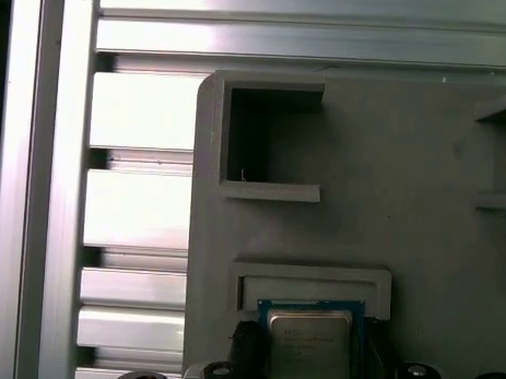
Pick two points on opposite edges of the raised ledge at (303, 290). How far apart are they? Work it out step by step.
Real span ≈ 5.6 cm
Edges: (236, 287), (390, 294)
Apparent span = √((390 − 236)² + (294 − 287)²) = 154 px
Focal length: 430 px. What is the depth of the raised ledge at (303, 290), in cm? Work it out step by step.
Depth = focal length × real span ÷ apparent span = 430 × 5.6 ÷ 154 = 15.6 cm
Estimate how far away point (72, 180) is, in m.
0.177
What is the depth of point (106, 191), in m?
0.177
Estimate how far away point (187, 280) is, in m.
0.167
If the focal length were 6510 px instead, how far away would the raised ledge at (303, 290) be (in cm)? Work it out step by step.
Depth = focal length × real span ÷ apparent span = 6510 × 5.6 ÷ 154 = 236.7 cm
